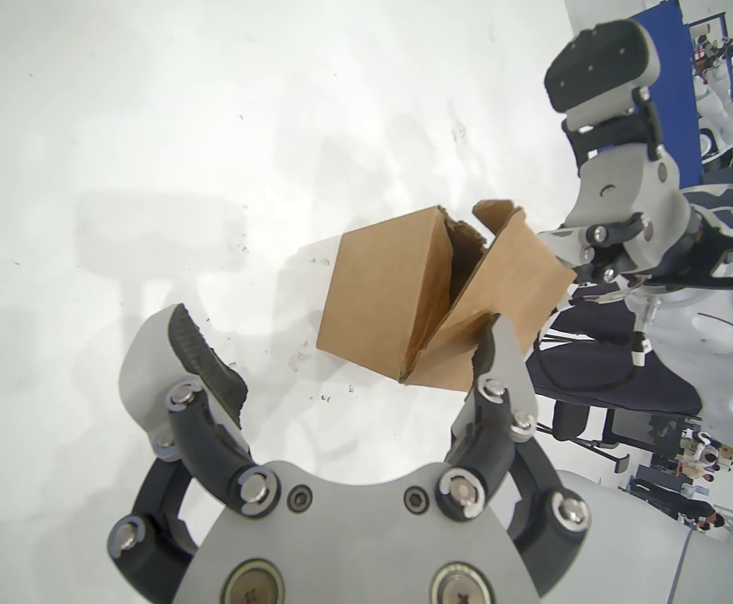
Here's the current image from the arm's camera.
The 3D distance between the point at <249, 434> and the point at <263, 325> comes to 0.065 m.
The distance of the point at <224, 176> from the point at <74, 516> is about 0.181 m.
Along the camera's viewing axis, the point at <333, 200> is 0.179 m out.
The distance separating the point at <333, 200> and the point at <386, 102> is roughly 0.092 m.
The front-to-back separation from the point at <270, 213> back to the point at <386, 102> is 0.041 m.
The scene depth at the point at <224, 176> is 0.142 m.
